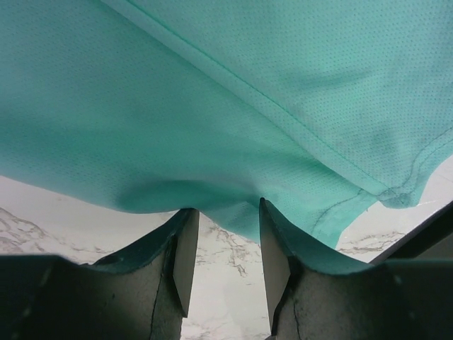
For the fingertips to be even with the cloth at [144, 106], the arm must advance 0.018 m.
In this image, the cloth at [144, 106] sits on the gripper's left.
